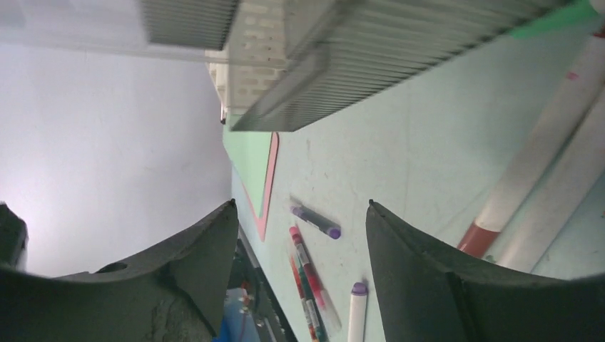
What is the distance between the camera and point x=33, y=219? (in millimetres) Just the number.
757
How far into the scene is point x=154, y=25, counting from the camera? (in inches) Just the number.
7
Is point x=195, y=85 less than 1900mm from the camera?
Yes
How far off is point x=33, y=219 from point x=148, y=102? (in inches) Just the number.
16
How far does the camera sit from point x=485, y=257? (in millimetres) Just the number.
153
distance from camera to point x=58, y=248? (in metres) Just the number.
0.80
